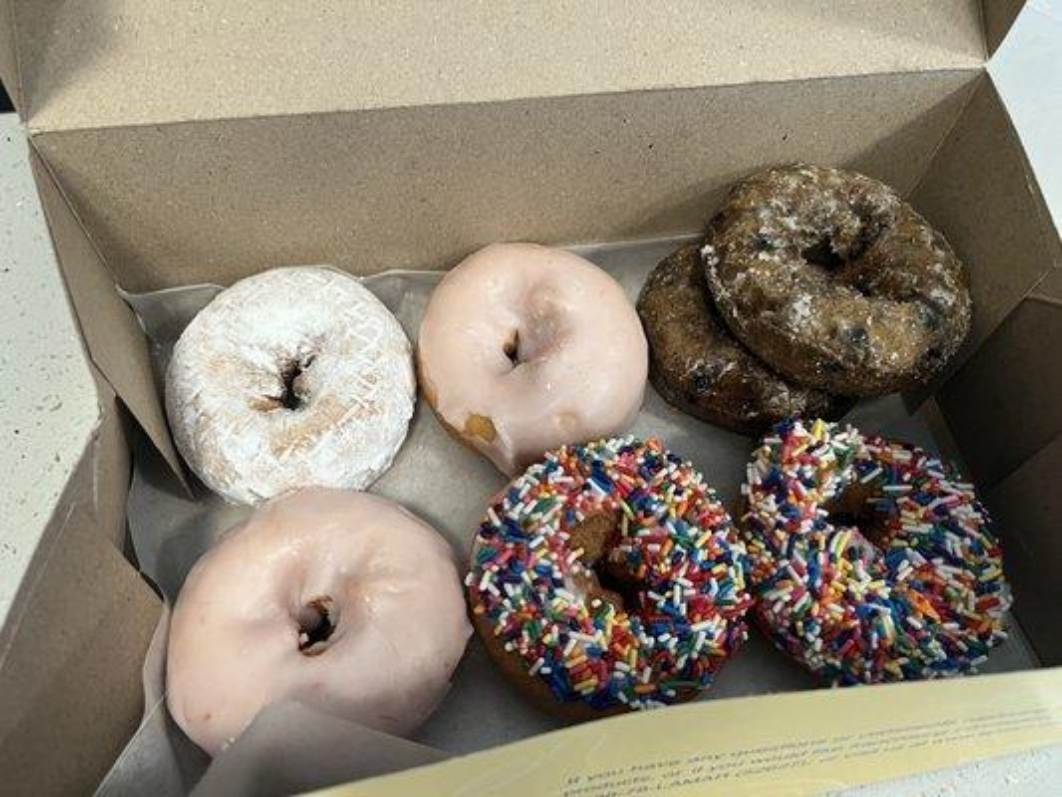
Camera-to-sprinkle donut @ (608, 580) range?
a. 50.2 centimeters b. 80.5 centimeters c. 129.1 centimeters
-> a.
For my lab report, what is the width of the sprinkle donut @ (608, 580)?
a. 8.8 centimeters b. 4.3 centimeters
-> a.
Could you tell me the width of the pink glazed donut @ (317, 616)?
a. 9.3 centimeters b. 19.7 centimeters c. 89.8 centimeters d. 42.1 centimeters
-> a.
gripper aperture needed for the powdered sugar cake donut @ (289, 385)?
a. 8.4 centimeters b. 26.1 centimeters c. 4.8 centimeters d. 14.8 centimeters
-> a.
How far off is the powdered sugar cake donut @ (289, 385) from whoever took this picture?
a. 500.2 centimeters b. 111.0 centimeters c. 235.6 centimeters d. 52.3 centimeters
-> d.
